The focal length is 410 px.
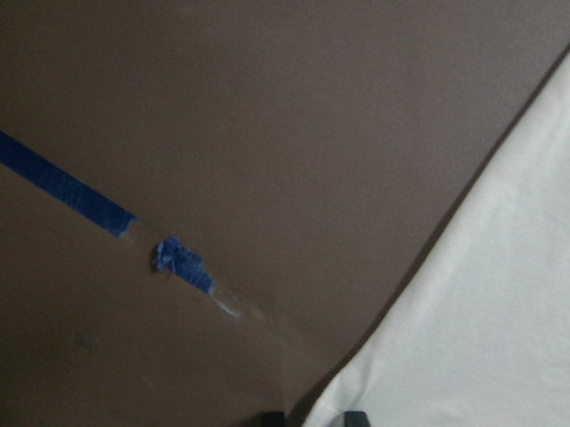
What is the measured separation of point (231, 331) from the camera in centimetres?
15.4

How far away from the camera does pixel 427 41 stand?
15.3 centimetres

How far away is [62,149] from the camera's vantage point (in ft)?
0.497

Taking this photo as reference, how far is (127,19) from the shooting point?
15.1cm

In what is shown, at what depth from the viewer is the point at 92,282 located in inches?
6.01

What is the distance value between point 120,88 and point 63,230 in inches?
2.22

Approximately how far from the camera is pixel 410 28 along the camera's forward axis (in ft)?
0.502

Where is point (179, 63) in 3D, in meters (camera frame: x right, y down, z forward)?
(-0.039, -0.056, 0.152)

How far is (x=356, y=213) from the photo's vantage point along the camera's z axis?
0.504ft

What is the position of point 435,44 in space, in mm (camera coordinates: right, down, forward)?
(56, -63, 153)

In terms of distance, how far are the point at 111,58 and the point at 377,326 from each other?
0.139 metres

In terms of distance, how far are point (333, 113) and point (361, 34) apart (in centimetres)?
3.1

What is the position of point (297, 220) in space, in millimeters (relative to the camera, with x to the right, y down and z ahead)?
(4, 2, 153)

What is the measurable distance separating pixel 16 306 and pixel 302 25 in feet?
0.486

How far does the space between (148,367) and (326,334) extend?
6.7cm

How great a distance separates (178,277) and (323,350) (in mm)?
60

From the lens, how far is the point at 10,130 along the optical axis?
151 mm

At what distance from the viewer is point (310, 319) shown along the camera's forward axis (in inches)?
6.05
